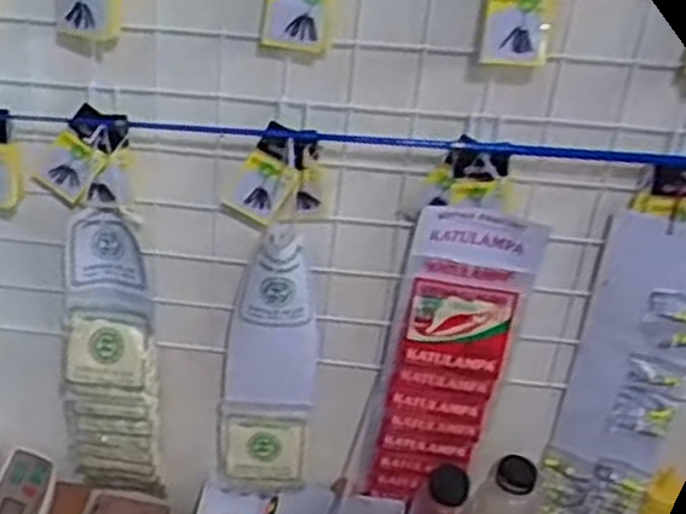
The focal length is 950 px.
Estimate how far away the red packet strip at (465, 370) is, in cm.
95.2
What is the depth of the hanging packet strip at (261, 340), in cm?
98.7
